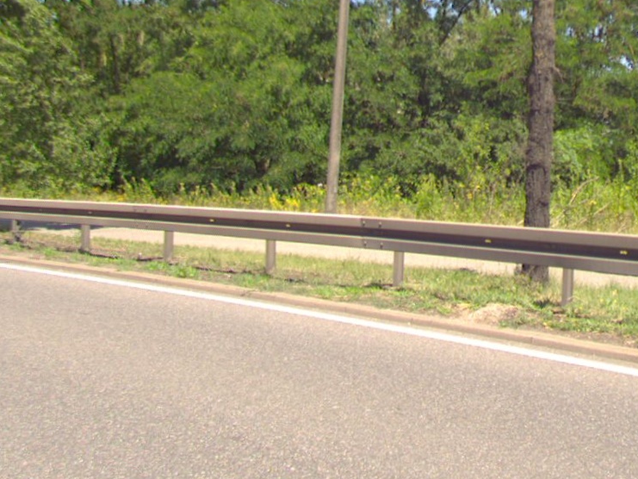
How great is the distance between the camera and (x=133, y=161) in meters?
34.1

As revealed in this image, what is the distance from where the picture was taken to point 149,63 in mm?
34493

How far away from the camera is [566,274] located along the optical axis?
694cm

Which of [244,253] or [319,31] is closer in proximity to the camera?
[244,253]

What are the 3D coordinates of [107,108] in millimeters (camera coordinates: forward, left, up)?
(33384, 7694, 4818)

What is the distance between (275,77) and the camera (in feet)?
82.2

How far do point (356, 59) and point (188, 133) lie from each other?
5.30 m

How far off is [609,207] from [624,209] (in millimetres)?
388

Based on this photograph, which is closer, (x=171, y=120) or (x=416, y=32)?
(x=171, y=120)

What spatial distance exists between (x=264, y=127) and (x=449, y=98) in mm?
9233

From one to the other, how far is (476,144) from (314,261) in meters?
9.67

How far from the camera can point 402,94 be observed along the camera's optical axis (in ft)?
82.4

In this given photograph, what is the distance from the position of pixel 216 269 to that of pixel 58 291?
1.76 m

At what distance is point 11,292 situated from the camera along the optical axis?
991 cm

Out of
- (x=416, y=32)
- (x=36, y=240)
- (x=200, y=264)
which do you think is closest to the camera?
(x=200, y=264)

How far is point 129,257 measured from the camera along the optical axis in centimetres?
1249

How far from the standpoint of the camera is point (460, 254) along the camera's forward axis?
7.44 m

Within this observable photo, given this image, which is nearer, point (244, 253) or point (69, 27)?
point (244, 253)

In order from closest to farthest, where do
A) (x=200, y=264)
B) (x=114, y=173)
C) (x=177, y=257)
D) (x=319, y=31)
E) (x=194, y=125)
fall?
(x=200, y=264), (x=177, y=257), (x=194, y=125), (x=319, y=31), (x=114, y=173)

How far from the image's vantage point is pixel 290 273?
1009cm

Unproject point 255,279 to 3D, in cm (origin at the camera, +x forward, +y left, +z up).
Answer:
(961, 65, -40)

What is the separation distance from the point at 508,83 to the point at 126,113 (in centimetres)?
1563

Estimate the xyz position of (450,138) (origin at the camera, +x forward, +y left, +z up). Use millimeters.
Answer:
(23300, -3619, 2689)
